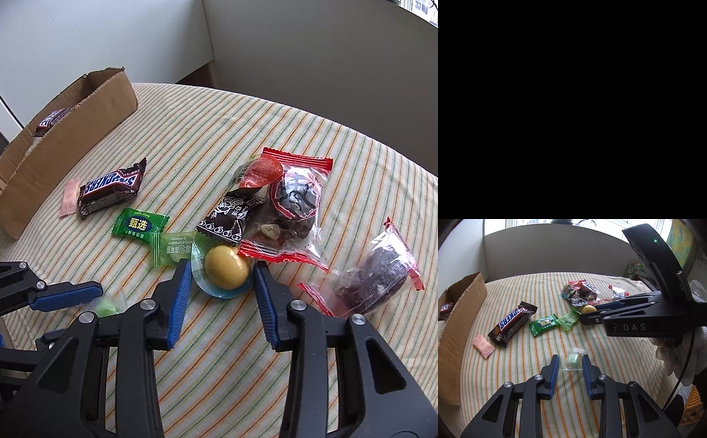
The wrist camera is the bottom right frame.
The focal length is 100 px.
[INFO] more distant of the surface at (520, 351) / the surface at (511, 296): the surface at (511, 296)
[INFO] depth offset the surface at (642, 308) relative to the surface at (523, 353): -4.7cm
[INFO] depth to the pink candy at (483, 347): 11.0cm
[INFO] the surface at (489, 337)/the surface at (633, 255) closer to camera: the surface at (489, 337)
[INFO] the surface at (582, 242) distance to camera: 48.4cm
